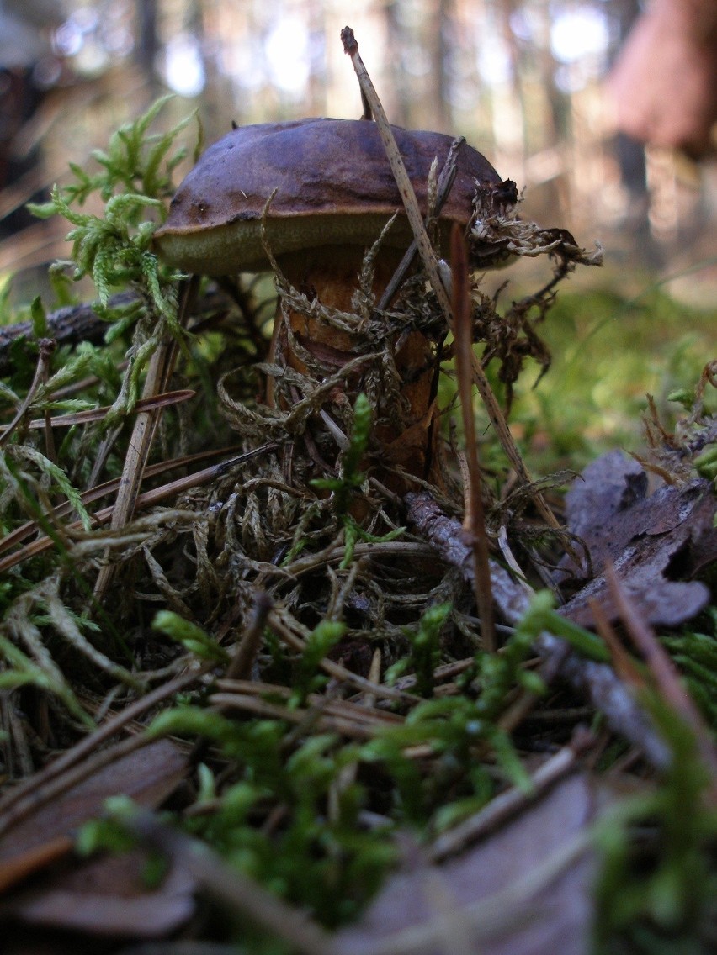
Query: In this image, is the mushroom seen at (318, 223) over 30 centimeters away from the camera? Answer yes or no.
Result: No.
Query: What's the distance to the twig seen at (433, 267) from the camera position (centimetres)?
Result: 16.3
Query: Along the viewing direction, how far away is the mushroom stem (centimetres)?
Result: 17.7
